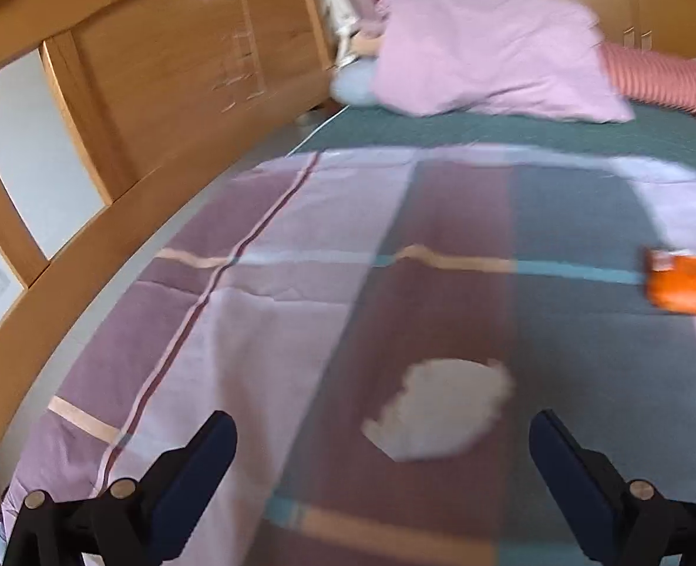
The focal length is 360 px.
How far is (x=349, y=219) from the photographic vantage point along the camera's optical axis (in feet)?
1.194

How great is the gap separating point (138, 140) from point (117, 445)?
0.346 metres

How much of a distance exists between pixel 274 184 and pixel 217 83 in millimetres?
207

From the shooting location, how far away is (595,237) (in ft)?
0.869

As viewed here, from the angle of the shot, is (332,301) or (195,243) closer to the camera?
(332,301)

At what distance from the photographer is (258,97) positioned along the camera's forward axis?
22.31 inches

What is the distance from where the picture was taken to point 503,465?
0.155 meters

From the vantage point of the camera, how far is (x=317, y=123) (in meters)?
0.698

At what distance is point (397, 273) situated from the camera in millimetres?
286

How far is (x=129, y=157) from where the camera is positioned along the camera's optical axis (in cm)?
36.2

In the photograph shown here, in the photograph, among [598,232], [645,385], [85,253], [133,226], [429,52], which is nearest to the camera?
[645,385]

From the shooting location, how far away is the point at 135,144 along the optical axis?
0.367 meters

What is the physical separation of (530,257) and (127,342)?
0.365m

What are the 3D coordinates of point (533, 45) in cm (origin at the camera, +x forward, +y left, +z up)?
(51.5, -33.6, 46.8)

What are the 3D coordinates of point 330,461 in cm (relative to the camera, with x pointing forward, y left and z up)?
(18.2, 1.1, -9.8)

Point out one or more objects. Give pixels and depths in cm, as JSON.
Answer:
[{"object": "checked sheet", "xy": [278, 347], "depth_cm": 25.5}, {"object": "crumpled white tissue", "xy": [440, 408], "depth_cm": 19.0}, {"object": "pink pillow", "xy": [489, 53], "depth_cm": 53.3}]

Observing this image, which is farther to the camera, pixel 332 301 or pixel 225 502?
pixel 332 301

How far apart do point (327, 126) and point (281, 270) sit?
452mm
